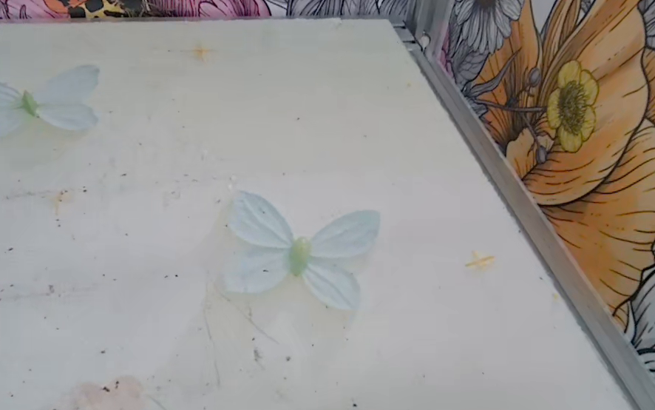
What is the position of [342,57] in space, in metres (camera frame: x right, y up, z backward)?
(0.016, 0.125, -0.490)

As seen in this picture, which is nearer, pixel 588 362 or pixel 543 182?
pixel 588 362

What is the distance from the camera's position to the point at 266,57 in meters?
0.475

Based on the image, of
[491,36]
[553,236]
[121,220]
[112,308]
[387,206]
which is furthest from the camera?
[491,36]

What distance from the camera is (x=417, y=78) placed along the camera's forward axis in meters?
0.479

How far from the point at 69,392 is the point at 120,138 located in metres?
0.189

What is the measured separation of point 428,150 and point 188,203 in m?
0.191

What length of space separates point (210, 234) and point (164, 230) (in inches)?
1.13

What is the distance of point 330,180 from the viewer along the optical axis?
1.222 ft

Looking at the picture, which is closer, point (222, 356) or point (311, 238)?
point (222, 356)

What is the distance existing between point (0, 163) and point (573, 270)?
42.3 centimetres

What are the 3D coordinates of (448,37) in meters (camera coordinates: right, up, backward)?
(0.137, 0.170, -0.581)

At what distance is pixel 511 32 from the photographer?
1.544 feet

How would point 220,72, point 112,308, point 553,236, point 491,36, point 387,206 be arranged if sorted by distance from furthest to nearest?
point 491,36 > point 220,72 > point 553,236 > point 387,206 > point 112,308

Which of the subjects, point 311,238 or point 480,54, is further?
point 480,54

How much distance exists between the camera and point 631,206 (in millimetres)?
348

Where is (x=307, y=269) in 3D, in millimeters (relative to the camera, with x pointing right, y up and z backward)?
(-12, -40, -312)

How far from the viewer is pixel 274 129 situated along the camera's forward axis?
406 millimetres

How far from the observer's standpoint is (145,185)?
351mm

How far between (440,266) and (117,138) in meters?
0.249

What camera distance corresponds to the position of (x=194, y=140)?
1.268 feet

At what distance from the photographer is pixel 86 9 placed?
1.708 ft

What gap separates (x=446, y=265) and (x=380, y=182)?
3.26 inches
